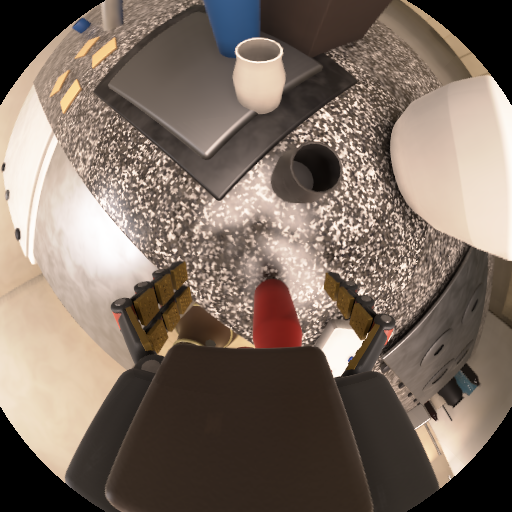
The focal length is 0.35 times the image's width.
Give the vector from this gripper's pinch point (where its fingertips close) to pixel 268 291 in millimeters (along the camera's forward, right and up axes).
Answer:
(58, 16, -21)

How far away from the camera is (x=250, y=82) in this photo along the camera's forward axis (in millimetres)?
120

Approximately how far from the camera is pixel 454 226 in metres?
0.116

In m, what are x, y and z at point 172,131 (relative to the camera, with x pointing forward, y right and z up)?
(0.188, -0.116, 0.173)

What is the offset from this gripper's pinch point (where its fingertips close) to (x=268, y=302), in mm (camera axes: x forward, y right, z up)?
(33, 14, -29)

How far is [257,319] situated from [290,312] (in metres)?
0.036

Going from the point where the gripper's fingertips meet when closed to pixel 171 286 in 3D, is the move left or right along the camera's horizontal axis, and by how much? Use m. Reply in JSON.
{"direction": "left", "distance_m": 0.067}

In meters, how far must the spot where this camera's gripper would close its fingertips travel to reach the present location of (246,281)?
0.100

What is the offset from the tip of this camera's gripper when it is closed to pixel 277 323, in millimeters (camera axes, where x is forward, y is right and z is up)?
(-4, 20, -40)

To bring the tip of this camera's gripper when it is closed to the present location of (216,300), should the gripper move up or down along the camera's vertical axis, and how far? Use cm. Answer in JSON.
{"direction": "down", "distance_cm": 4.6}

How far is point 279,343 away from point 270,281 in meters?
0.115

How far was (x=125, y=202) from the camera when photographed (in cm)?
22.9

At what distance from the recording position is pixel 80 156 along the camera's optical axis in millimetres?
195

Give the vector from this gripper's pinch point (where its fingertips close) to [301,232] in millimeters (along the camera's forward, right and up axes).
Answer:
(74, 63, 57)

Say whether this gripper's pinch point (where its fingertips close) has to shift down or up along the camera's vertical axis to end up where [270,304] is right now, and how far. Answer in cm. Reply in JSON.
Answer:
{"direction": "down", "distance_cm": 3.0}

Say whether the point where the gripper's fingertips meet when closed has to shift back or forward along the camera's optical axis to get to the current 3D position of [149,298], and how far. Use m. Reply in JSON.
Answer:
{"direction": "back", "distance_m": 0.068}

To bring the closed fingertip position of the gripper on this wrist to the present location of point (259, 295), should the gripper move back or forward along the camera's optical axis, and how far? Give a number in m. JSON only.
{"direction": "forward", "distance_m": 0.062}

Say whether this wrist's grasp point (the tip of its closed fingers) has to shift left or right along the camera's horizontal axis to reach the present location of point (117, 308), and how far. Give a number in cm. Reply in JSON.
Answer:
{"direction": "left", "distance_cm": 7.9}

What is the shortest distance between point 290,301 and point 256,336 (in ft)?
0.219

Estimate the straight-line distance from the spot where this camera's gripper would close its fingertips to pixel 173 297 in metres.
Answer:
0.078
